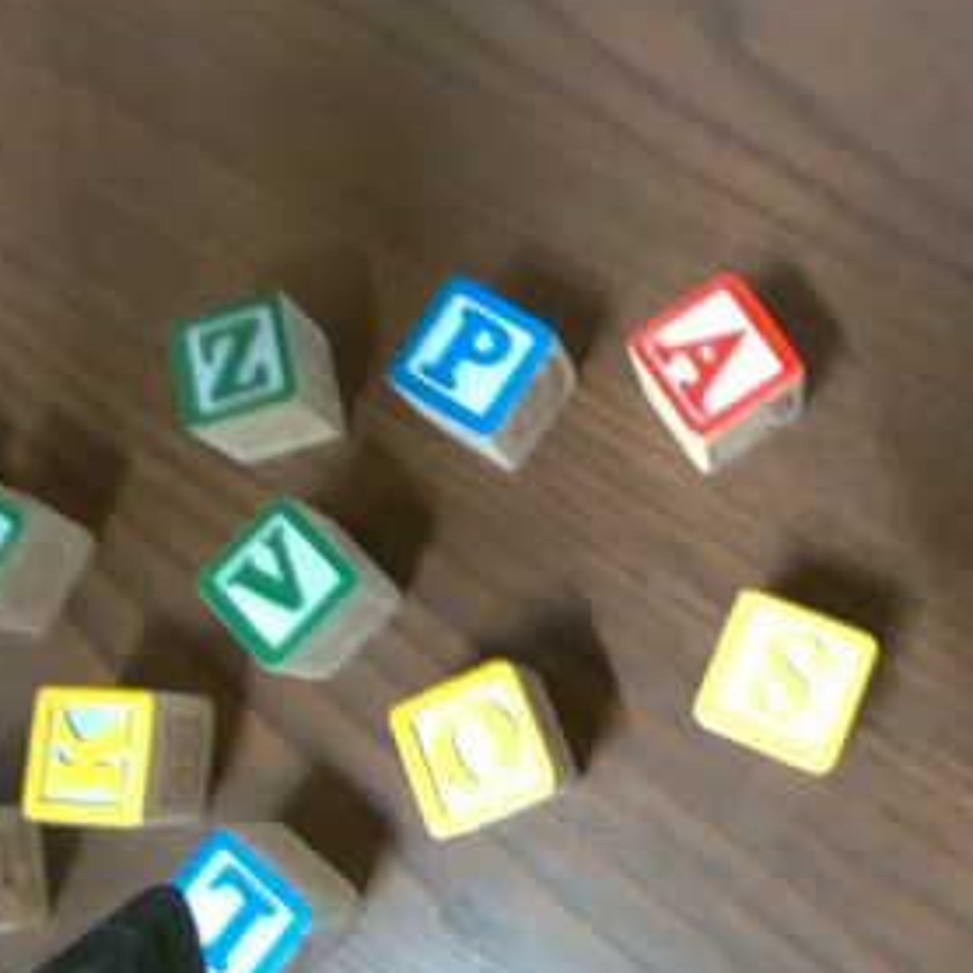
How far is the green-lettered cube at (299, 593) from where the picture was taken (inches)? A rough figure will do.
10 inches
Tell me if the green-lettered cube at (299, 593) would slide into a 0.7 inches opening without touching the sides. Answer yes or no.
no
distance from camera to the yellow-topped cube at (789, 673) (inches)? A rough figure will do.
9 inches
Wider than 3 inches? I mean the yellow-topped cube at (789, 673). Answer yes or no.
no
